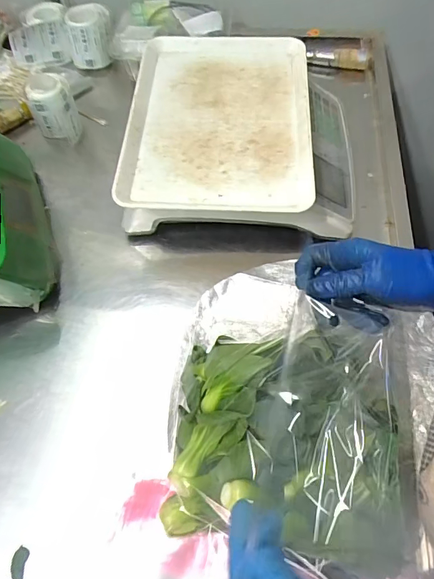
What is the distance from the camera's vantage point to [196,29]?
22.37 inches

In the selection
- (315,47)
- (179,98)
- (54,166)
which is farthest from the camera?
(315,47)

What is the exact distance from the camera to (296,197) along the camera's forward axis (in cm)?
41.4

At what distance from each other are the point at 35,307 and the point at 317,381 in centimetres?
31.6

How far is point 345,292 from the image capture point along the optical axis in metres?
0.315

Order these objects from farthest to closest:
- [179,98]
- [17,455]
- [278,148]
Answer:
[179,98], [278,148], [17,455]

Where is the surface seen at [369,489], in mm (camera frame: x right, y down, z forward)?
(99, 130, 260)

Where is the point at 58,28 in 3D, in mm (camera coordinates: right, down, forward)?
(-237, -392, 598)

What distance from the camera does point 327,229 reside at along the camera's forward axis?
467 mm

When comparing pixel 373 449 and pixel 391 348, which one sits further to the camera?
pixel 391 348

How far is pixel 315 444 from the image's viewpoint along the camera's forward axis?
28.0 cm

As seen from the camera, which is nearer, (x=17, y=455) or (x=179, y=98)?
(x=17, y=455)

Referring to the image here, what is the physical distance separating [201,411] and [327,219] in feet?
0.855

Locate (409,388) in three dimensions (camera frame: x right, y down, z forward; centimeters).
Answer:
(19.2, 9.8, 39.7)

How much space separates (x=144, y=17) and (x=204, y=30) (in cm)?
11.3

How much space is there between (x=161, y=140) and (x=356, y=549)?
426 millimetres

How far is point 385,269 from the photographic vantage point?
298mm

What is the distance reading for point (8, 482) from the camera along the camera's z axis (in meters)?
0.381

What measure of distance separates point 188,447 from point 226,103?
39.7 centimetres

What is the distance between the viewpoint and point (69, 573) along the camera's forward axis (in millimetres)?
349

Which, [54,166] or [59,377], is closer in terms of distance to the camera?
[59,377]

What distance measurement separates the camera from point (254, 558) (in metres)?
0.210

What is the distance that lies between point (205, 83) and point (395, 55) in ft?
1.511
